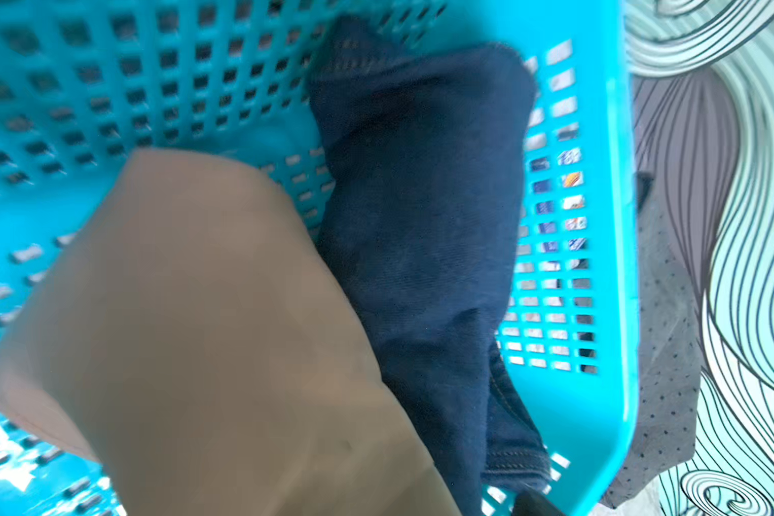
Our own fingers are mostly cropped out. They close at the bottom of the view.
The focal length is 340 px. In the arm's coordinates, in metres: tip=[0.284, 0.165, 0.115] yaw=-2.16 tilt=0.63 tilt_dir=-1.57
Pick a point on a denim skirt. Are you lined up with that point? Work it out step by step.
Denim skirt: pixel (421, 211)
Where the gripper would land if it went straight down: (247, 383)
Error right in the picture: about 0.048 m
Error up in the picture: about 0.078 m
Picture right, in the arm's axes = (cos(yaw), sin(yaw)) = (cos(-2.16), sin(-2.16)) = (-0.556, -0.831)
Picture up, in the arm's axes = (-sin(yaw), cos(yaw)) = (0.831, -0.556)
Move = error right * picture right + error up * picture up = 0.048 * (-0.556, -0.831) + 0.078 * (0.831, -0.556) = (0.038, -0.083) m
Goal = tip + move = (0.284, 0.165) + (0.038, -0.083) = (0.322, 0.082) m
Distance to move = sqrt(0.038^2 + (-0.083)^2) = 0.091 m
Lined up (within 0.02 m)? 0.091 >= 0.02, so no
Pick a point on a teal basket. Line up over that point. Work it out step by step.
Teal basket: pixel (612, 264)
Where the gripper would land if it went straight down: (247, 383)
Error right in the picture: about 0.154 m
Error up in the picture: about 0.058 m
Picture right, in the arm's axes = (cos(yaw), sin(yaw)) = (cos(-2.16), sin(-2.16)) = (-0.556, -0.831)
Picture up, in the arm's axes = (-sin(yaw), cos(yaw)) = (0.831, -0.556)
Move = error right * picture right + error up * picture up = 0.154 * (-0.556, -0.831) + 0.058 * (0.831, -0.556) = (-0.037, -0.160) m
Goal = tip + move = (0.284, 0.165) + (-0.037, -0.160) = (0.247, 0.005) m
Distance to move = sqrt((-0.037)^2 + (-0.160)^2) = 0.164 m
Lined up to begin with (within 0.02 m)? 0.164 >= 0.02, so no
